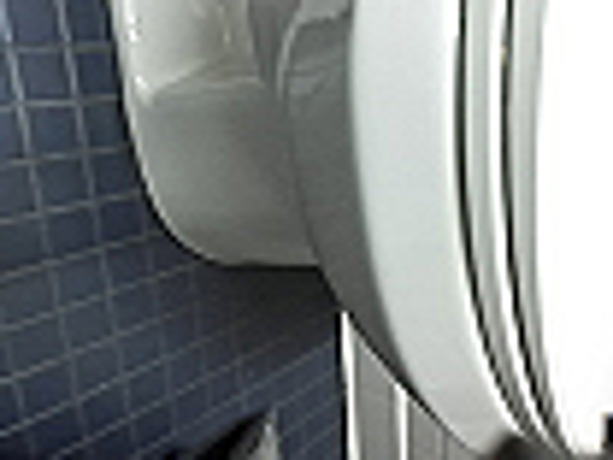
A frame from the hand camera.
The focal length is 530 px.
pixel (203,162) depth (from camera) (mm) = 531
pixel (580,339)–pixel (179,168) distance (mm) = 409
pixel (126,115) camera depth (mm) = 584
pixel (439,97) depth (mm) = 235
pixel (580,339) depth value (mm) = 293
